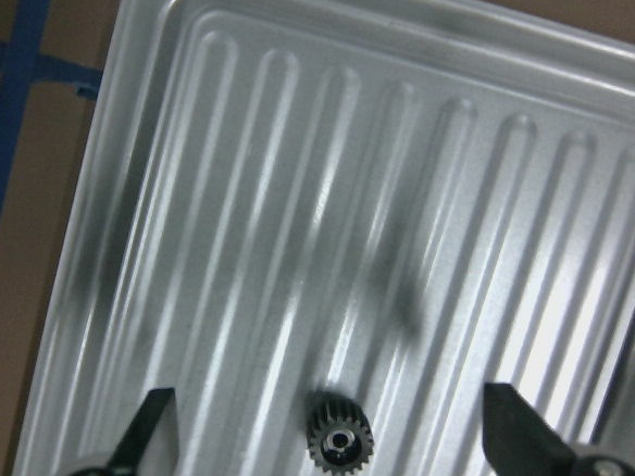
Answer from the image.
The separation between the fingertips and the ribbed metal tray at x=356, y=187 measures 7 cm.
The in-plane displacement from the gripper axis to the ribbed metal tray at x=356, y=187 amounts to 1 cm to the right and 7 cm up.
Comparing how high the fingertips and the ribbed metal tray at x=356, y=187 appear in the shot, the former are lower.
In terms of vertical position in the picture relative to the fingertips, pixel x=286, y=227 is further up.
